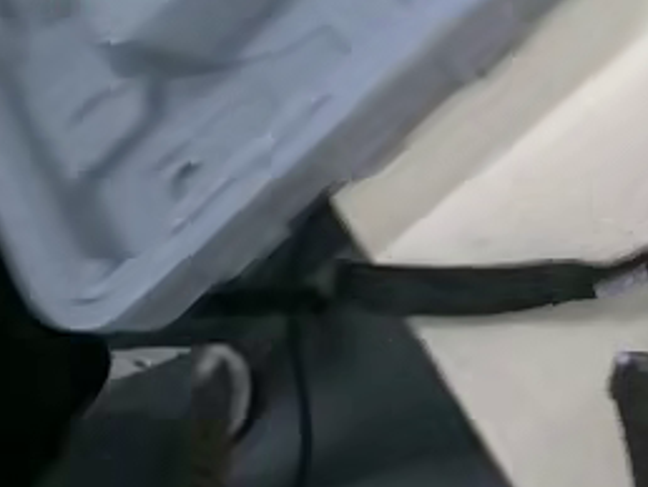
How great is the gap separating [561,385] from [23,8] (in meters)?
0.14

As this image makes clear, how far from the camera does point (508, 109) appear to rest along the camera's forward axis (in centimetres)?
16.1

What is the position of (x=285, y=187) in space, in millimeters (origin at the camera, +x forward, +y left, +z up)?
(159, 6, 9)

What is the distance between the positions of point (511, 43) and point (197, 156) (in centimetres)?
6.1

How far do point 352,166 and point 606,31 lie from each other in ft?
0.15

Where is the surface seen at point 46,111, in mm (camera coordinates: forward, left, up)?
(200, 56, 26)

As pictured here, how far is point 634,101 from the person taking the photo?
5.94 inches

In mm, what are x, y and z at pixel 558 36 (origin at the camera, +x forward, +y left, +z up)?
(159, -38, 33)

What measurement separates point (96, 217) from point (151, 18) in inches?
1.49

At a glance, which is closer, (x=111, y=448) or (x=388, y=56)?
(x=111, y=448)

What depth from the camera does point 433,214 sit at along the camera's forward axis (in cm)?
16.3

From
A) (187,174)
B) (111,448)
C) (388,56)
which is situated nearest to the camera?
(111,448)

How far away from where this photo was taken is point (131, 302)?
0.16 meters

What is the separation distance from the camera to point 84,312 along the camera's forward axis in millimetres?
168

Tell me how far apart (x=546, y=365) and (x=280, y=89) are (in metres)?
0.07

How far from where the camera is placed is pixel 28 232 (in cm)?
17.9

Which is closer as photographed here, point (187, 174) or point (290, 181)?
point (290, 181)

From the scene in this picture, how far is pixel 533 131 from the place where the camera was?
0.518 feet

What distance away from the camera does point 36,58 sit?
0.675ft

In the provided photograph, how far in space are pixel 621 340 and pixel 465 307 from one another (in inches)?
0.95

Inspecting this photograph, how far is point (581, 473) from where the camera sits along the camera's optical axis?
0.14 metres

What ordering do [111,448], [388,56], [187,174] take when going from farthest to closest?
[187,174]
[388,56]
[111,448]
